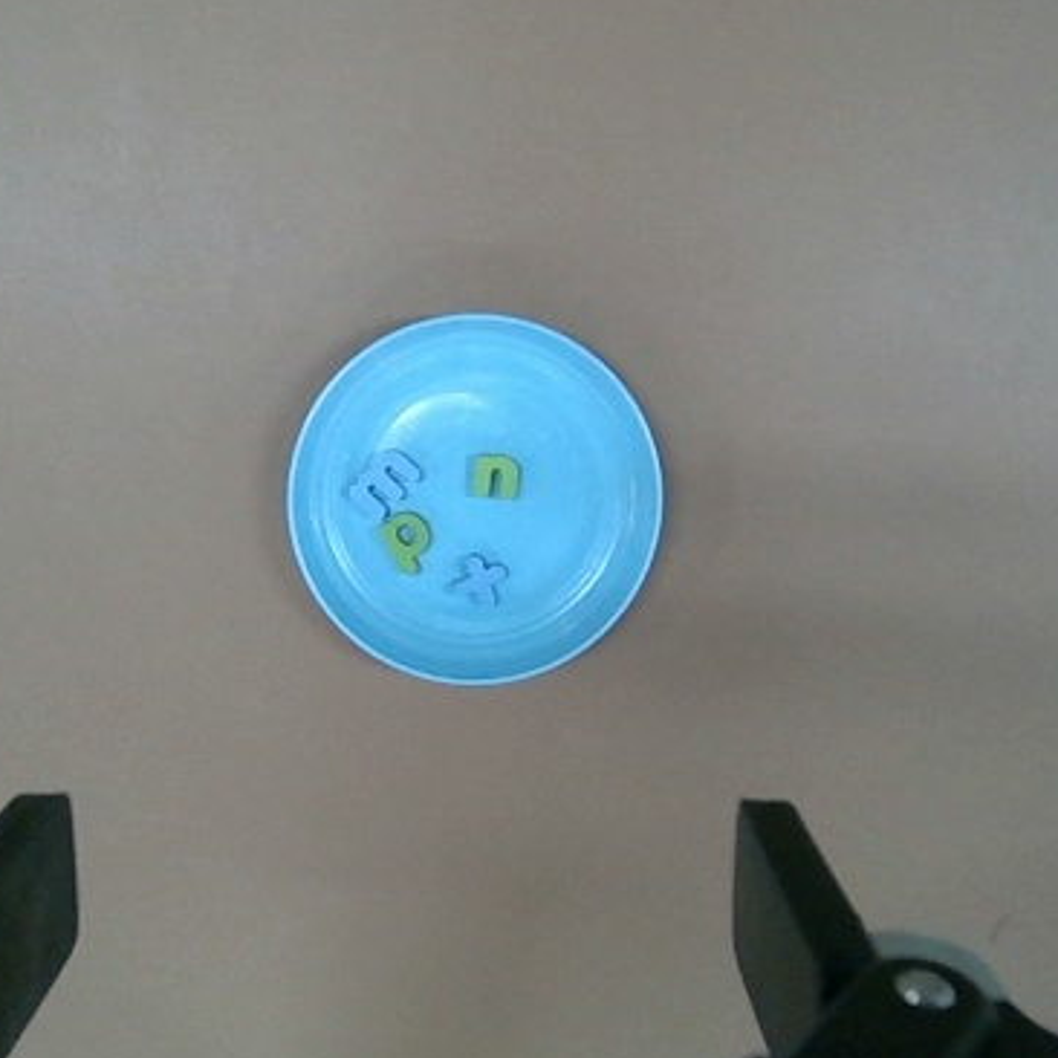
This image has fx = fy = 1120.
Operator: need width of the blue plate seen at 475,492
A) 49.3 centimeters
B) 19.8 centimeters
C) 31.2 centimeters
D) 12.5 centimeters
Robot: B
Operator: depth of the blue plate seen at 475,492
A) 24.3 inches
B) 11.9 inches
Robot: A
